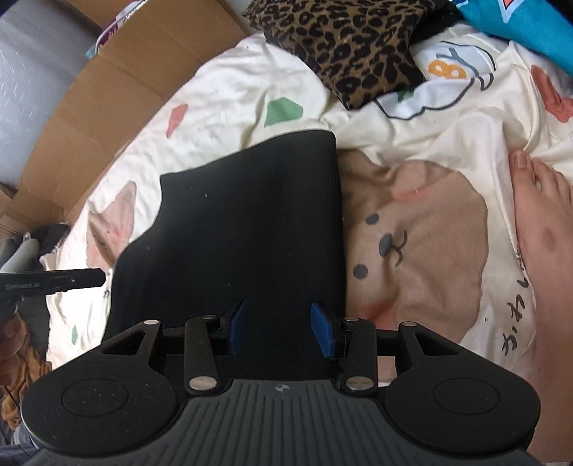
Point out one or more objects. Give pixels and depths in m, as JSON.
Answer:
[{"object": "leopard-print fabric", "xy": [344, 47], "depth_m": 0.236}]

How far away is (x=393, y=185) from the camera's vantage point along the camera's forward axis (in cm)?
20.8

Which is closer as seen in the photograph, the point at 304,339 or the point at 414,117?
the point at 304,339

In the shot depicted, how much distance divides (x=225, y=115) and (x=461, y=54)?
0.323 metres

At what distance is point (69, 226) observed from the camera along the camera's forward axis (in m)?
0.620

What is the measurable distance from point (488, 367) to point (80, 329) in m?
0.571

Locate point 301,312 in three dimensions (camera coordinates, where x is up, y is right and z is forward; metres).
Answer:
(-0.048, 0.011, 0.181)

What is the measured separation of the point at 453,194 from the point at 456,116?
84 millimetres

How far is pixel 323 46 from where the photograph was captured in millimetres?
248

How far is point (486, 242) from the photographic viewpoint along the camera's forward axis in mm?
156

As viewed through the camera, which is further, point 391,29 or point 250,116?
point 250,116

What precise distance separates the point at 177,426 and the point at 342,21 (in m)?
0.354

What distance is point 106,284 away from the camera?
36.7cm

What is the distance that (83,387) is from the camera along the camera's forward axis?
0.043 m

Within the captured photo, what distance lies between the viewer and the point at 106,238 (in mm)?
405

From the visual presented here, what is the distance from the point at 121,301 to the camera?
0.270 m

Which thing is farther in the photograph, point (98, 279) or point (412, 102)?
point (98, 279)

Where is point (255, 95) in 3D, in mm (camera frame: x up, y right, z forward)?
(204, -41, 323)
